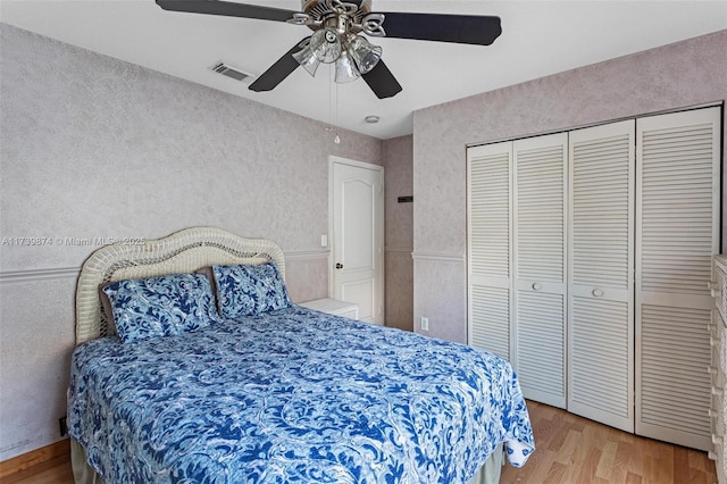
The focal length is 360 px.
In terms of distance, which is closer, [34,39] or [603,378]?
[34,39]

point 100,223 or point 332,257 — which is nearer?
point 100,223

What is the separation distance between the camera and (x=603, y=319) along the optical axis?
2375 mm

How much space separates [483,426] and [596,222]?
5.35ft

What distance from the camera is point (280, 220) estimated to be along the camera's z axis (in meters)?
3.24

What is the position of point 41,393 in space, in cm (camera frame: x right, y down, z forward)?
(-182, 86, 204)

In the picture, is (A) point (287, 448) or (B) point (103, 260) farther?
(B) point (103, 260)

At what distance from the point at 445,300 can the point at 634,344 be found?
1337 millimetres

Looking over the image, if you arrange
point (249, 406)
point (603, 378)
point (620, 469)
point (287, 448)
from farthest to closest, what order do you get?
point (603, 378) → point (620, 469) → point (249, 406) → point (287, 448)

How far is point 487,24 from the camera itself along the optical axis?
52.2 inches

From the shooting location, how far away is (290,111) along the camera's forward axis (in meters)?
3.29

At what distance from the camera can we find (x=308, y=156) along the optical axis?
349 centimetres

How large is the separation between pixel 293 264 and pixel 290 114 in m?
1.38

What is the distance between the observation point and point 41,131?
2.02 metres

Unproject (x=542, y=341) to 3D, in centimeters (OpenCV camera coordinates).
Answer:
(132, 73, 265)

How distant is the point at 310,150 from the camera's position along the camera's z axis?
3514 millimetres

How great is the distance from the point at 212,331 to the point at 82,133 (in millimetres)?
1417

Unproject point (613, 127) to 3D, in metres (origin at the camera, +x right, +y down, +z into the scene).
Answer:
(1.60, -0.73, 2.31)

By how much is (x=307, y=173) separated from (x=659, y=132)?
8.74 ft

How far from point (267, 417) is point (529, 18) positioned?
7.15 ft

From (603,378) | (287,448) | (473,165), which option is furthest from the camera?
(473,165)

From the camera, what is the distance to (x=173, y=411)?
3.99ft

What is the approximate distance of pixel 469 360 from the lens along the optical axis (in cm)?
167
